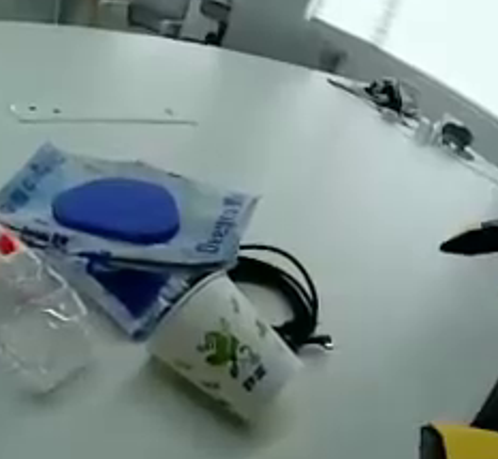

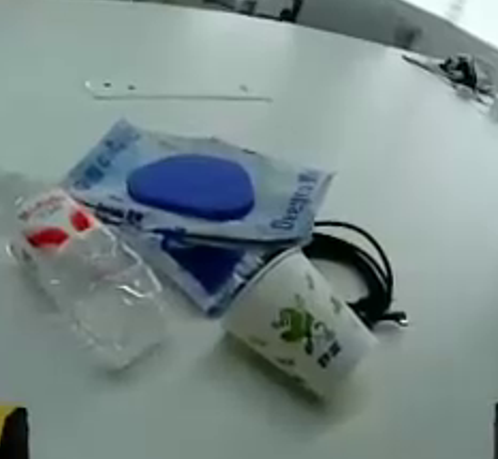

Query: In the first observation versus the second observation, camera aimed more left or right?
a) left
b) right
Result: b
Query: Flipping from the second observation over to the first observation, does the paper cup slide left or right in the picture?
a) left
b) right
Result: a
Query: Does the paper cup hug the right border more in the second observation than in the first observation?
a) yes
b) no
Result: a
